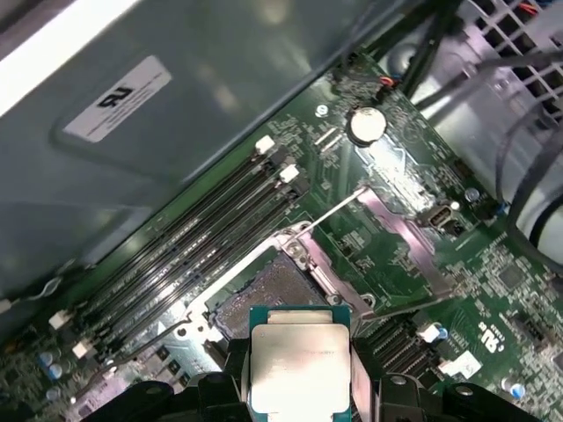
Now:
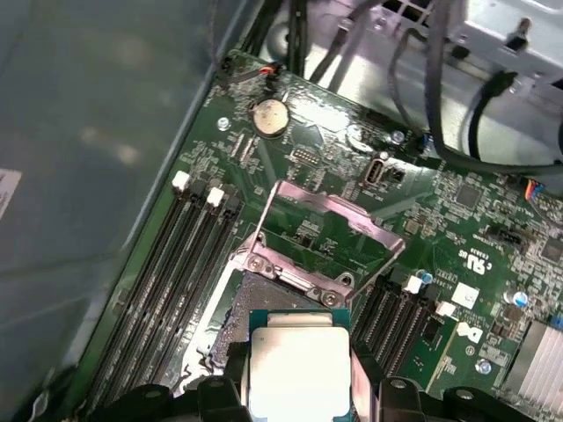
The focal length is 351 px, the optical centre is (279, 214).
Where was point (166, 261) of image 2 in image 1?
[215, 211]
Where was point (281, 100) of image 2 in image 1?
[383, 114]
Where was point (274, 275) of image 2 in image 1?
[306, 268]
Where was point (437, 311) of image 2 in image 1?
[440, 367]
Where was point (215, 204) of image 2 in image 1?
[286, 180]
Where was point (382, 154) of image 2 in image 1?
[453, 203]
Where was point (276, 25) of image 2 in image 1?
[405, 43]
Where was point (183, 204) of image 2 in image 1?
[253, 166]
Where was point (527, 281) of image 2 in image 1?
[529, 378]
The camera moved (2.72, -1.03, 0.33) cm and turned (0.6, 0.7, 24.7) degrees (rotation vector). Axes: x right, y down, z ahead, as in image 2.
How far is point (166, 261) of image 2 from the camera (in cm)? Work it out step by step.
Match in image 1: (215, 211)
Lens distortion: small
Corrected for the turn = (215, 211) rotated by (-0.6, -0.7, -24.7) degrees = (216, 243)
Shift in x = 216 - 166 = 50 px
Pixels from centre = 216 - 279 = -63 px
Depth = (focal length × move right - pixels from centre × move ahead) / shift = (351 × 2.72 - (-63) × 0.33) / 50 = (954.72 - (-20.79)) / 50 = 975.51 / 50 = 19.5 cm
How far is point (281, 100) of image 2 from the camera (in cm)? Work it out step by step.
Match in image 1: (383, 114)
Lens distortion: small
Corrected for the turn = (383, 114) rotated by (-0.6, -0.7, -24.7) degrees = (328, 85)
Shift in x = 328 - 281 = 47 px
Pixels from centre = 328 - 279 = 49 px
Depth = (focal length × move right - pixels from centre × move ahead) / shift = (351 × 2.72 - 49 × 0.33) / 47 = (954.72 - 16.17) / 47 = 938.55 / 47 = 20.0 cm
